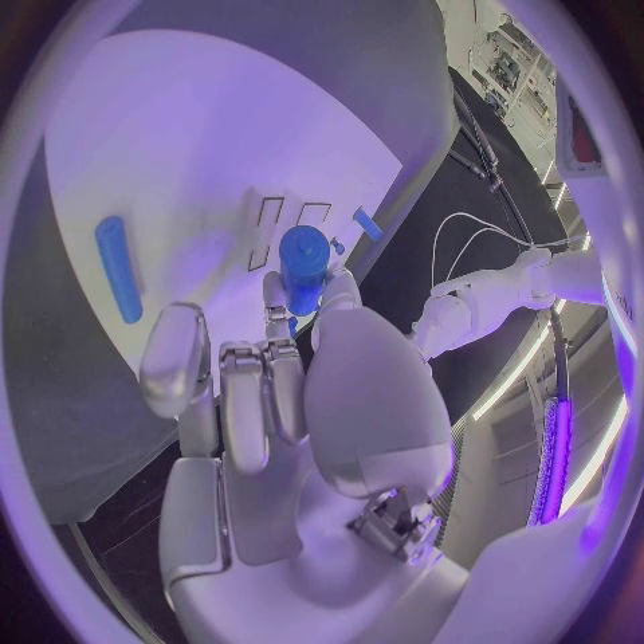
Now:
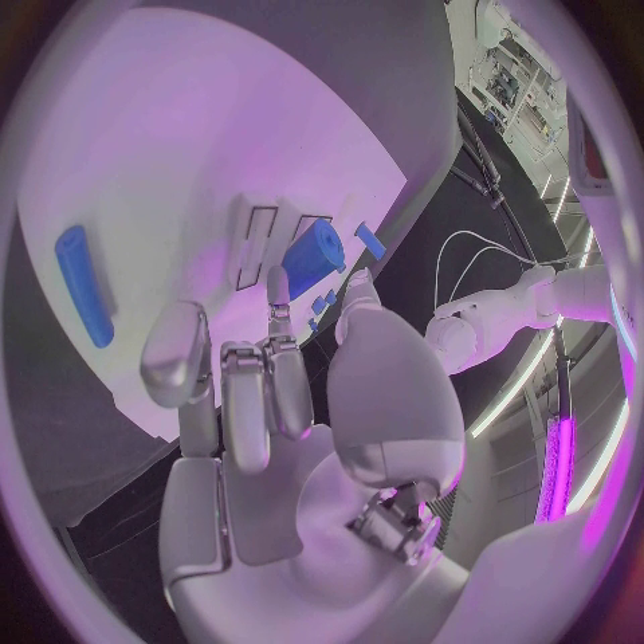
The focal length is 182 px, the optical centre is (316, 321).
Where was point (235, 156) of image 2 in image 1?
[249, 157]
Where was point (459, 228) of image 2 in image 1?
[456, 210]
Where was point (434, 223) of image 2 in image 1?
[431, 206]
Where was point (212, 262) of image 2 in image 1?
[228, 246]
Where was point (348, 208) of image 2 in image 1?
[345, 195]
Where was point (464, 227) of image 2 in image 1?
[462, 209]
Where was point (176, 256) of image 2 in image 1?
[198, 242]
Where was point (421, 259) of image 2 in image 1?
[420, 241]
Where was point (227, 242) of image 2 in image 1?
[241, 228]
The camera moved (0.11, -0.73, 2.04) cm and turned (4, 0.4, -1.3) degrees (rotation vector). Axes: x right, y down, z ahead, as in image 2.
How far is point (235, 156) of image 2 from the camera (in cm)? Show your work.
Same point in image 1: (249, 157)
Lens distortion: too large to triangulate
Depth ≈ 6.8 cm
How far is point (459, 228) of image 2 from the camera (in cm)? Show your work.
Same point in image 1: (456, 210)
Lens distortion: too large to triangulate
Depth ≈ 50.1 cm
